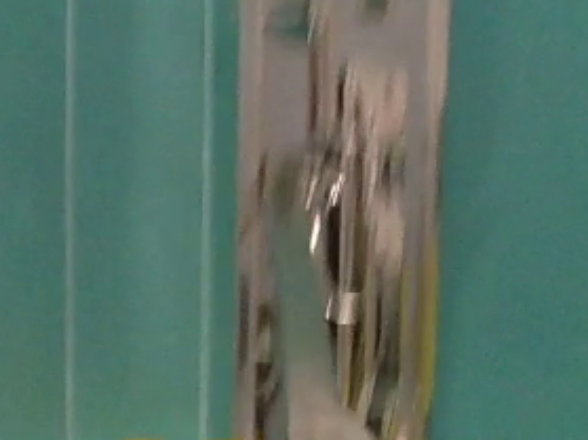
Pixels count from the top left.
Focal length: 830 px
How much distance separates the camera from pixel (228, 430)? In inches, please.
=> 5.0 in
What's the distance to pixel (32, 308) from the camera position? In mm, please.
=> 118 mm
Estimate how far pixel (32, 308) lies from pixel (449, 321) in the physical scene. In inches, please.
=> 2.6 in
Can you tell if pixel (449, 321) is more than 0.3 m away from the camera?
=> no
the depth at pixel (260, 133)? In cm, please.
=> 12.5 cm
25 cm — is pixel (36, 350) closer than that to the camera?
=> yes
